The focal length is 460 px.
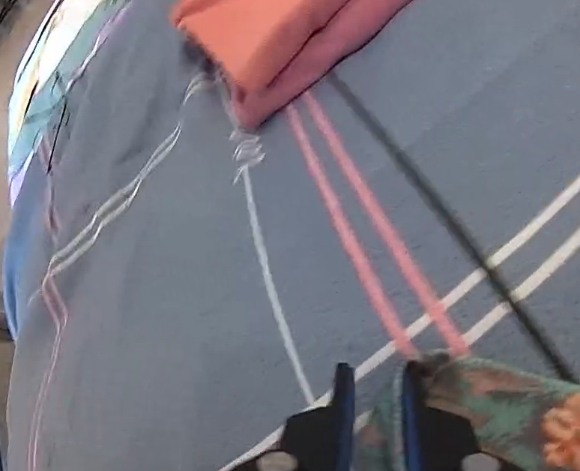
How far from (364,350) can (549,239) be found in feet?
0.20

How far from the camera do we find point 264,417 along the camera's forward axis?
14.4 centimetres

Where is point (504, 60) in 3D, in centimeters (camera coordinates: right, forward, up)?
(7.6, 14.8, 6.6)

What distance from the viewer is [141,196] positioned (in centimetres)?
31.3

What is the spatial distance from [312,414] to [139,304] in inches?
6.65

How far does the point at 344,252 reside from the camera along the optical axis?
0.15m

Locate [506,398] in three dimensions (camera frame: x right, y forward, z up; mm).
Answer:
(51, 97, -39)

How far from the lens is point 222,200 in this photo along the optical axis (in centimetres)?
23.2

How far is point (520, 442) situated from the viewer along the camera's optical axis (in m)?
0.09

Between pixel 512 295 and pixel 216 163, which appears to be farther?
pixel 216 163

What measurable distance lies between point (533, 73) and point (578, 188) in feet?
0.17

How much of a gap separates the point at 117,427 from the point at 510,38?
246mm

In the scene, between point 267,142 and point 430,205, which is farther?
point 267,142

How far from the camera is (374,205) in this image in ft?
0.51

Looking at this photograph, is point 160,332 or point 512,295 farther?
point 160,332

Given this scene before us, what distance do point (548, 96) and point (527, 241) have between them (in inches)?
2.07

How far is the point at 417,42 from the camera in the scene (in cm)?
19.3

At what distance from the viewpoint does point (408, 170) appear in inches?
6.04

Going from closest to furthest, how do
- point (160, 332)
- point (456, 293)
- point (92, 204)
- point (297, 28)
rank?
point (456, 293) < point (160, 332) < point (297, 28) < point (92, 204)

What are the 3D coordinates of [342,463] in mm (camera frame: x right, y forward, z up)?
(9, 82, -44)

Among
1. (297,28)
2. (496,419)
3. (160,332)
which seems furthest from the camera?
(297,28)

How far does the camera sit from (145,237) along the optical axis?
0.28 meters

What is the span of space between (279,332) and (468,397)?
7.2 cm
